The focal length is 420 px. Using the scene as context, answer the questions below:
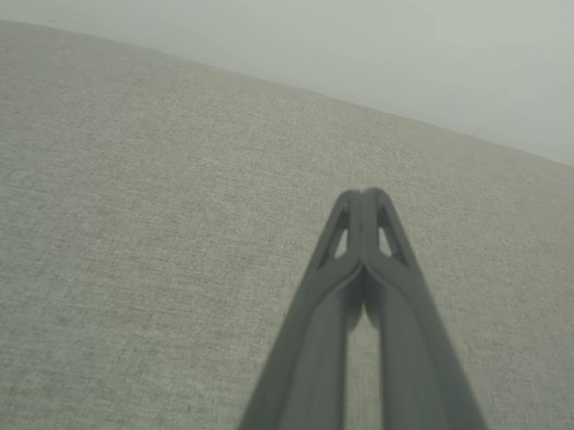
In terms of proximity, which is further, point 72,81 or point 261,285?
point 72,81

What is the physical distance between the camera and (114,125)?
320 mm

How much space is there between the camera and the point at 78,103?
13.13 inches

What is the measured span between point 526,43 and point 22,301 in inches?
24.53

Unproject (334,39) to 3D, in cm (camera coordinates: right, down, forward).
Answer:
(6.4, -24.5, 57.1)

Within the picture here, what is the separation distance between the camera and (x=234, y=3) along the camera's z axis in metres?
0.563

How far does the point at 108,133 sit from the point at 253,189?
0.106 m

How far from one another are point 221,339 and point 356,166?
0.594 ft

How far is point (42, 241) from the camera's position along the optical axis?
23.4cm

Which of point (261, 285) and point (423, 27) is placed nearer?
point (261, 285)

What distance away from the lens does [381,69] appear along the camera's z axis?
1.918ft

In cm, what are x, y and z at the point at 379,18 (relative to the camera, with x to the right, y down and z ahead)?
(12.3, -27.0, 54.4)

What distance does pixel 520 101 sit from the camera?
584 millimetres

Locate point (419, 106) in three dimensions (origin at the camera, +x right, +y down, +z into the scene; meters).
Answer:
(0.201, -0.167, 0.611)

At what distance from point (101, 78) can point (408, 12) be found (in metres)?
0.386

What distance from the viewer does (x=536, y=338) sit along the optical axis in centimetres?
23.5

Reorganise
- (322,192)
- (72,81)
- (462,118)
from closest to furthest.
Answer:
(322,192) → (72,81) → (462,118)

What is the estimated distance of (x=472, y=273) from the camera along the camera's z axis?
0.872 feet

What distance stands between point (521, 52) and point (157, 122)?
50.5cm

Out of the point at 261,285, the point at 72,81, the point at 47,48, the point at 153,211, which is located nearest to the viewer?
the point at 261,285

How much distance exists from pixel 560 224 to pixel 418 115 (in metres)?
0.333

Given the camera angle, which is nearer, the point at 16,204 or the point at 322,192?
the point at 16,204

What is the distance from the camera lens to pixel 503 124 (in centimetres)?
61.0
